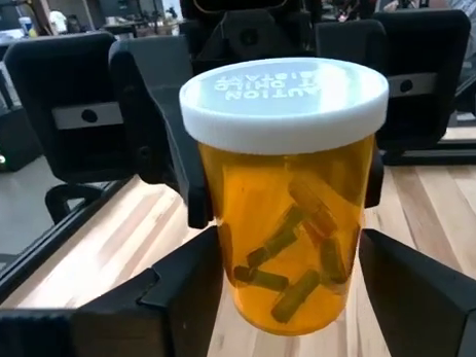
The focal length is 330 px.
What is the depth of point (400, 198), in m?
0.522
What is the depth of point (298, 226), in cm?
7.7
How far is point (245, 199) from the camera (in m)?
0.076
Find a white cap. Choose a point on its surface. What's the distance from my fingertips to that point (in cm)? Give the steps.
Where the fingertips would meet: pixel (298, 246), depth ≈ 11.0 cm
White cap: pixel (284, 106), depth ≈ 6.9 cm
Ahead = object depth − fingertip depth = 6.9 − 11.0 = -4.1 cm
Right of the fingertips ≈ -0.7 cm
Down from the fingertips ≈ -3.6 cm
Total distance = √(ahead² + right² + down²) = √((-4.1)² + (-0.7)² + (-3.6)²) = 5.5 cm
